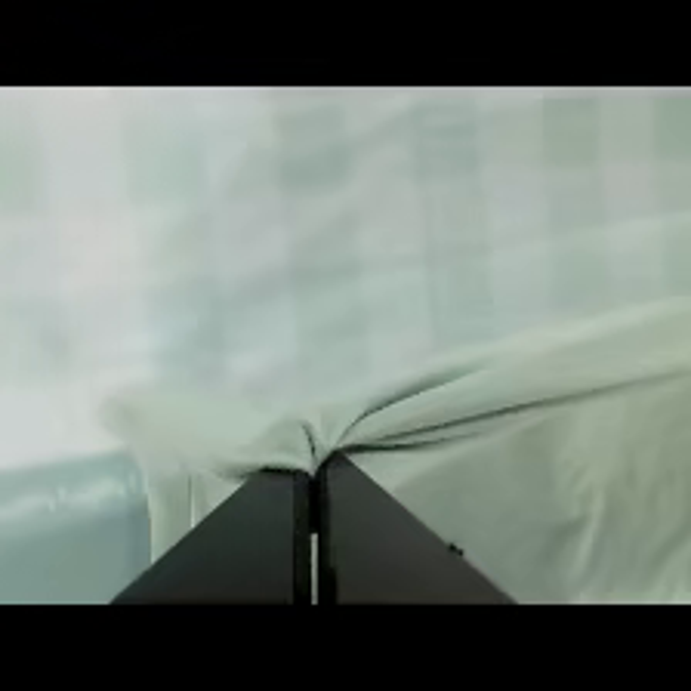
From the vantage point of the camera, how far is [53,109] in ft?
1.189

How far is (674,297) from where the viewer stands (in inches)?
17.74

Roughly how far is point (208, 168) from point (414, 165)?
113 mm

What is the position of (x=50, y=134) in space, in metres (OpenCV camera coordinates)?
(-0.133, -0.110, 0.363)

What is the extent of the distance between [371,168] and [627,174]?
0.159 m

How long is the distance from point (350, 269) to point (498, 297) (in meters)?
0.089

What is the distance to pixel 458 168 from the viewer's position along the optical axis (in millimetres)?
414

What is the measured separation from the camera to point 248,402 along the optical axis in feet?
1.284

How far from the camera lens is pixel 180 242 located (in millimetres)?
380

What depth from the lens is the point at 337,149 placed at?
39.7 cm

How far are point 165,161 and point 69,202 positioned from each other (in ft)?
0.169

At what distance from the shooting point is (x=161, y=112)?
37.5 cm

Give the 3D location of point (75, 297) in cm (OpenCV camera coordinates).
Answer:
(-12.3, -3.0, 36.9)

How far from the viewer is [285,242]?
0.393 metres

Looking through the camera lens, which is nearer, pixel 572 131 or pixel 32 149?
pixel 32 149

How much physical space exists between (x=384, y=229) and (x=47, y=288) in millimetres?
177

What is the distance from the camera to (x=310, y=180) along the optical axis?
0.394m

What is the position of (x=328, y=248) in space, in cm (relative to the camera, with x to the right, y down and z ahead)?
(0.4, -5.9, 39.8)

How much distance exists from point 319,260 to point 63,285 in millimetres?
131
